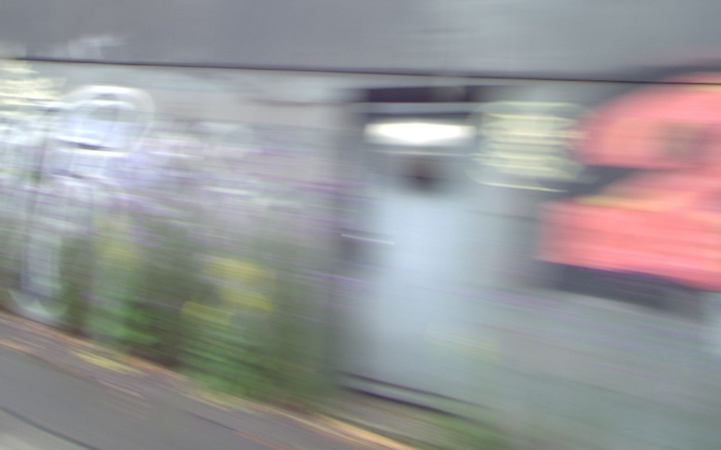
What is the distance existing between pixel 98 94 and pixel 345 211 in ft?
8.56

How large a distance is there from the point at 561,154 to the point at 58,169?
425 cm

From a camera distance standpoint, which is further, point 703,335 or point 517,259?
point 517,259

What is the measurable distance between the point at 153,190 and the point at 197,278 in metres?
0.75

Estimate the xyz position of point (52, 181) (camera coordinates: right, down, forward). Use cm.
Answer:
(-277, -37, 537)

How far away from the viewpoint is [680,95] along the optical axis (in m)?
3.47

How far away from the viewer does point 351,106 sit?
4.35m

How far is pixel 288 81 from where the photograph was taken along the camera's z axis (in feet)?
14.8

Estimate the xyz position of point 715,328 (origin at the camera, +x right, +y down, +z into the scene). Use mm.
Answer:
(1718, 479, 3262)

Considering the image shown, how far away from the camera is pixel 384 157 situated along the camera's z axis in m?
4.48

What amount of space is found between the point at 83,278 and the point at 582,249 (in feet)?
12.7

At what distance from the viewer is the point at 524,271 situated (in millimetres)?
3658

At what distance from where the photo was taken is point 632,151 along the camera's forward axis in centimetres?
353

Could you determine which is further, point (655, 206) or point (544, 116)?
point (544, 116)

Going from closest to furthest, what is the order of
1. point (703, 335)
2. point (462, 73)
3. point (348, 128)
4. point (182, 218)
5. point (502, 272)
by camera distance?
point (703, 335) → point (502, 272) → point (462, 73) → point (348, 128) → point (182, 218)

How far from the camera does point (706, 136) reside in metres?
3.37

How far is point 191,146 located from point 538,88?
2603 mm

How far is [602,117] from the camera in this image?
3599mm

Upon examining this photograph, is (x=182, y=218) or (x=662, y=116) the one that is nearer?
(x=662, y=116)

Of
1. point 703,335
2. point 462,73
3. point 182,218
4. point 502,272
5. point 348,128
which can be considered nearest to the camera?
point 703,335

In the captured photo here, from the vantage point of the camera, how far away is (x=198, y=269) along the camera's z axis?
4511 mm

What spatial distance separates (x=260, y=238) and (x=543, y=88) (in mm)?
2054

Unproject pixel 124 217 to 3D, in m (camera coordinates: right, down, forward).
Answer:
(-1.81, -0.05, 4.62)
